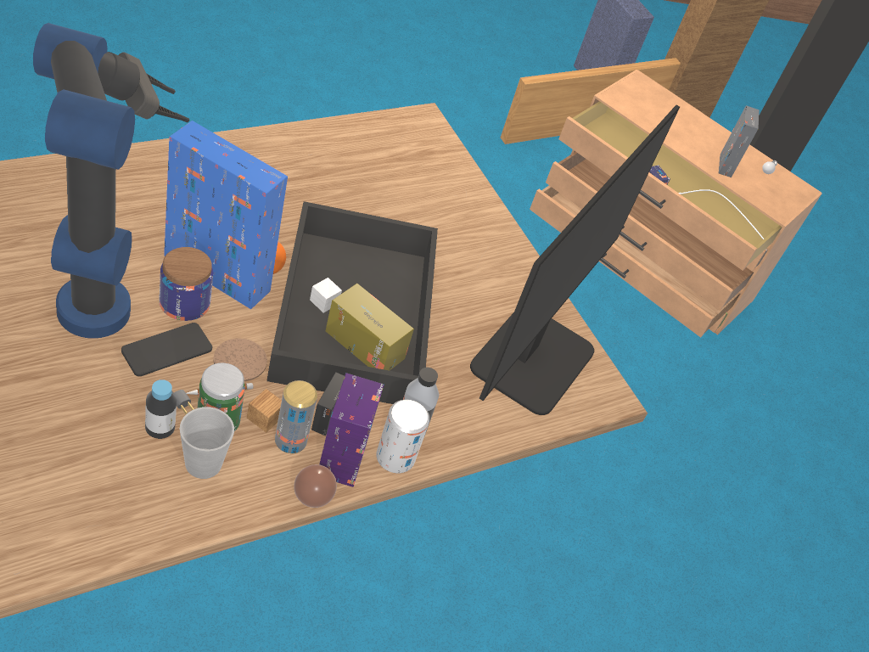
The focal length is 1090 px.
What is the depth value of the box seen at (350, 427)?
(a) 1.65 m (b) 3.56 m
(a)
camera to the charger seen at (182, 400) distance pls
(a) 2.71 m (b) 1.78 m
(b)
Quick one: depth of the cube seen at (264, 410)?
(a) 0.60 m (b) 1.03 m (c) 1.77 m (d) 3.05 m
(c)
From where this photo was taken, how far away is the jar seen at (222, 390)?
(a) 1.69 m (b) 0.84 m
(a)
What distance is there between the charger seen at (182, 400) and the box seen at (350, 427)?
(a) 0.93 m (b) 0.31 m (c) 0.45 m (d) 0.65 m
(b)
